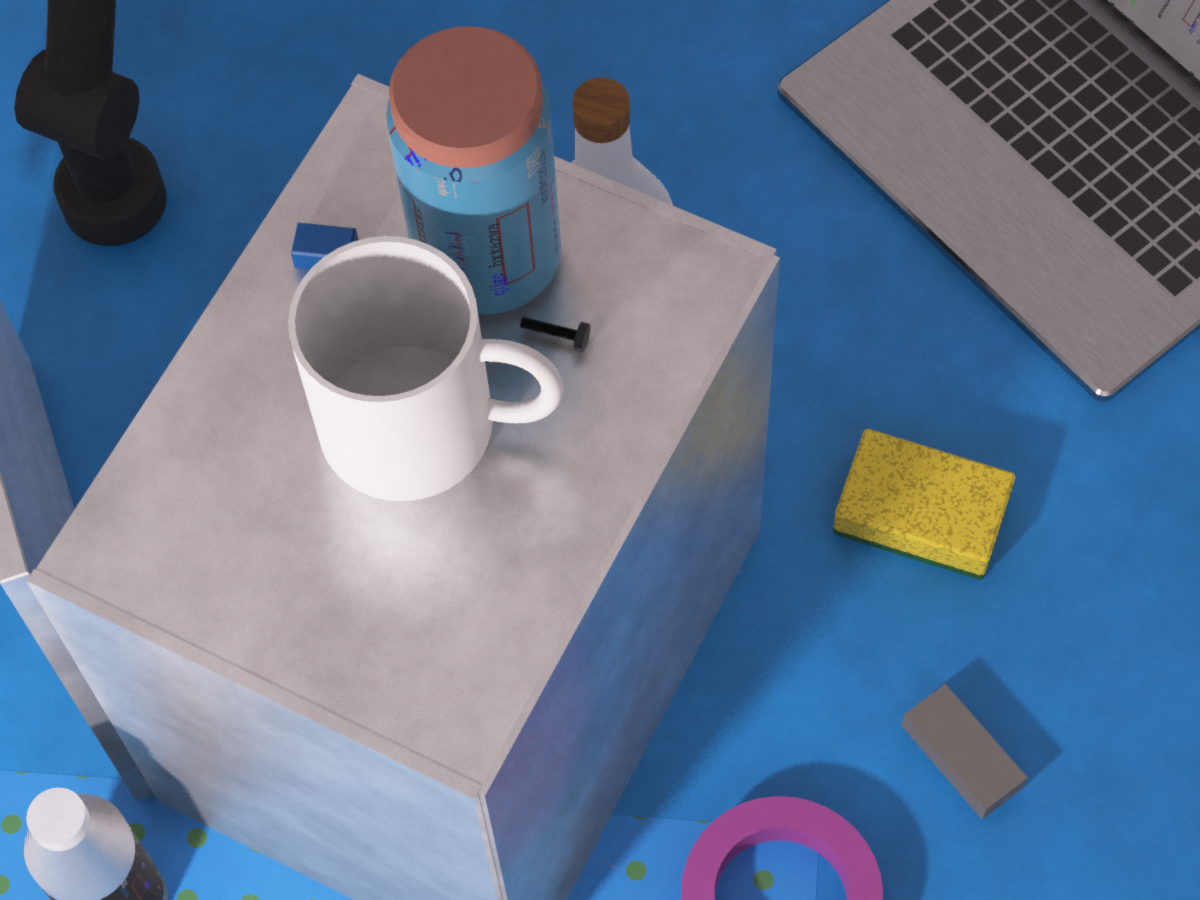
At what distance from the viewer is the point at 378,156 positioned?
1261mm

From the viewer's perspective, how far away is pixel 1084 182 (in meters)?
1.613

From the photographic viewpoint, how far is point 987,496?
59.02 inches

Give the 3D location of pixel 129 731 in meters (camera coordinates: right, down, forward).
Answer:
(-0.251, 0.150, 1.335)

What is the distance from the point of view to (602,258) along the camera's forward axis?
1.231 meters

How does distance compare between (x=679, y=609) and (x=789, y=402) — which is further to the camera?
(x=789, y=402)

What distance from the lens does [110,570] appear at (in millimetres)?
1165

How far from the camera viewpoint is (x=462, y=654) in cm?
114.2

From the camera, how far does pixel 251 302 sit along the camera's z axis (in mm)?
1226

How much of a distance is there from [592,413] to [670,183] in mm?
472

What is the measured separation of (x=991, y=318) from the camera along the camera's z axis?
1.586 metres

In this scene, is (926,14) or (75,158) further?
(926,14)

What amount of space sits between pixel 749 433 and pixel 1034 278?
0.319m

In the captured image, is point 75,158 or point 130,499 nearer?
point 130,499

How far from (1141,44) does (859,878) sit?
1.997ft

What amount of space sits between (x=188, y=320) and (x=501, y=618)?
1.730ft

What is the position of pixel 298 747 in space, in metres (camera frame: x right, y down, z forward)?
(-0.143, 0.141, 1.186)
